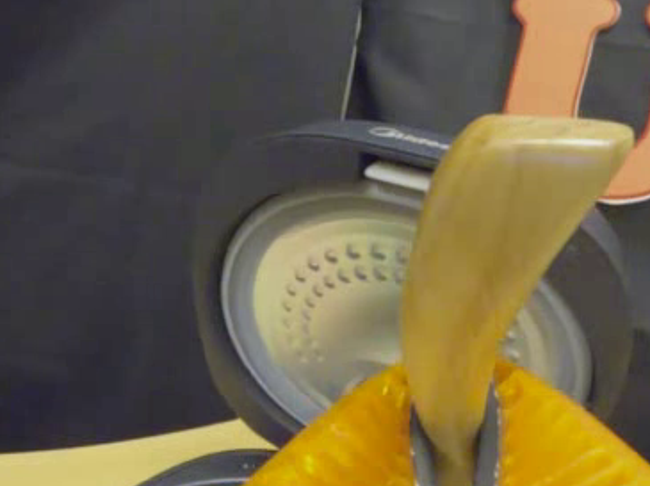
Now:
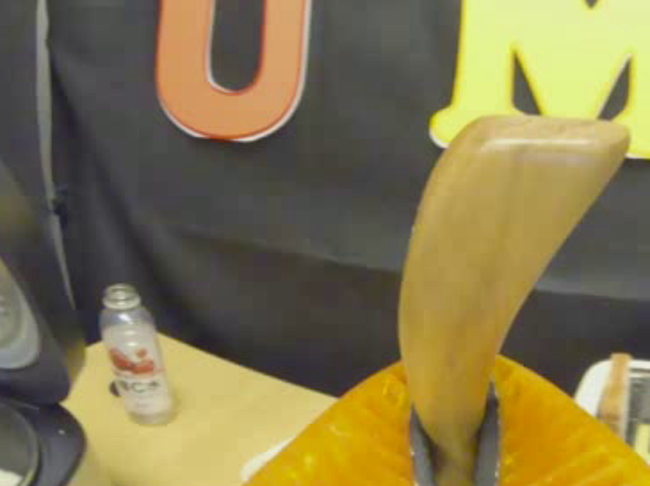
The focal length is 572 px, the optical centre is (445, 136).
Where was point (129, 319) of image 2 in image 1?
hidden
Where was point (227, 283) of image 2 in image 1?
hidden
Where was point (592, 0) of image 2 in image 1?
out of view
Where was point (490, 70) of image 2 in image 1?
out of view
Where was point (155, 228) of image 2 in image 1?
hidden
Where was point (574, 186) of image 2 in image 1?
moved
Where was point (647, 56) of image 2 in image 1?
out of view
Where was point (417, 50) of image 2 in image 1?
out of view
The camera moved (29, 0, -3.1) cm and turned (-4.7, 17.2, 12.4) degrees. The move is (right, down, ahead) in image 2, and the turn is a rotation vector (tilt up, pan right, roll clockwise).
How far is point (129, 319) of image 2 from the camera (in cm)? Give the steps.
Match in image 1: hidden, so can't triangulate
Estimated depth ≈ 50.5 cm
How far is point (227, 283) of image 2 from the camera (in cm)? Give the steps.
Match in image 1: hidden, so can't triangulate
Estimated depth ≈ 73.9 cm
